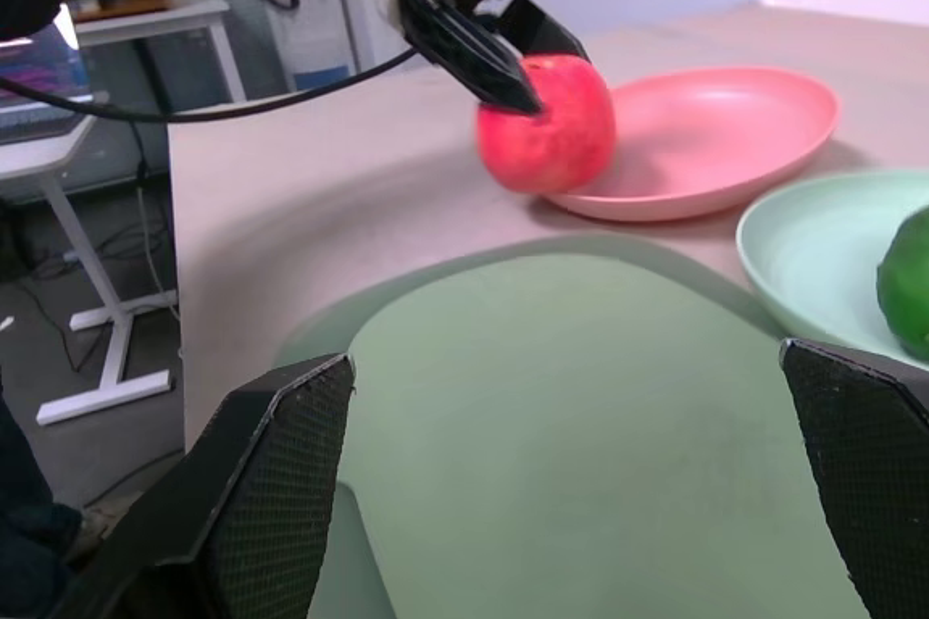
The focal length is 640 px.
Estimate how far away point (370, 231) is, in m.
0.387
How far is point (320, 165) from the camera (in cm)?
49.5
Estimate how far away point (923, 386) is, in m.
0.073
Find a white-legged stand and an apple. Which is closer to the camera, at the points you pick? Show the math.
White-legged stand: pixel (116, 390), depth: about 148.1 cm
Apple: pixel (550, 152), depth: about 32.5 cm
Comparison: 32.5 < 148.1
Answer: apple
